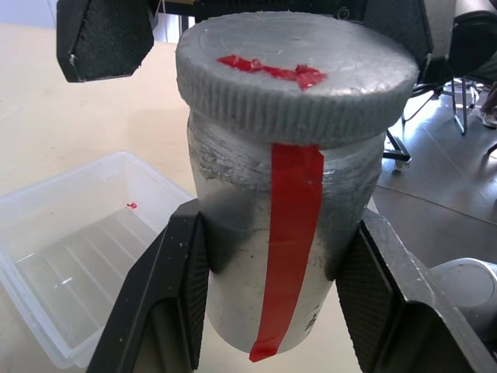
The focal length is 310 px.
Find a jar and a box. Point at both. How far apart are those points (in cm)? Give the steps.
Jar: pixel (279, 256), depth ≈ 6.8 cm
Box: pixel (70, 280), depth ≈ 18.0 cm
Offset in the image plane ≈ 12.0 cm
Depth offset = 18.0 − 6.8 = 11.2 cm
Straight-line distance = √(offset in the image plane² + depth offset²) = √(12.0² + 11.2²) = 16.4 cm
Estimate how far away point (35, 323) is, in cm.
15.3
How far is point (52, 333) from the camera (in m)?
0.145
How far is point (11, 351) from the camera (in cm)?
14.3
